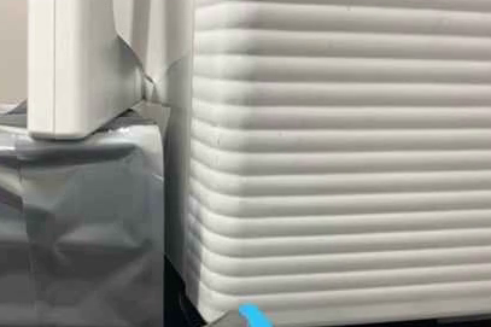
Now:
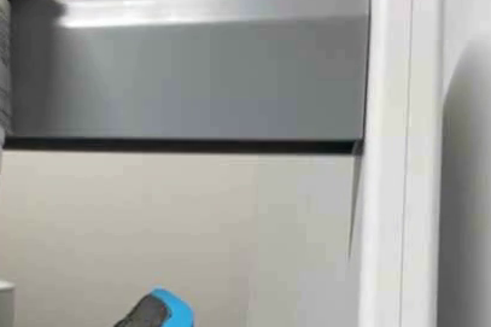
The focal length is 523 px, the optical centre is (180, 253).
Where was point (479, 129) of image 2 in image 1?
out of view
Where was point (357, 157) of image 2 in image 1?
out of view
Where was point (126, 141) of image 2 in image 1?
out of view
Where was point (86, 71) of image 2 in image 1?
out of view
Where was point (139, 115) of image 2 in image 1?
out of view
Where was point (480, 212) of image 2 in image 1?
out of view
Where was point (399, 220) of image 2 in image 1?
out of view
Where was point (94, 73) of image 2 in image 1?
out of view
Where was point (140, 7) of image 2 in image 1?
out of view
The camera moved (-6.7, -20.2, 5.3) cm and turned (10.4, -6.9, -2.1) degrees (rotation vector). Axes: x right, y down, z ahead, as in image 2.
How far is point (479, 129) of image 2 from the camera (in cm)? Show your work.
Match in image 1: out of view, so can't triangulate
Estimated depth ≈ 17.0 cm
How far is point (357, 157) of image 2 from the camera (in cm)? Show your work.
Match in image 1: out of view, so can't triangulate
Estimated depth ≈ 16.2 cm
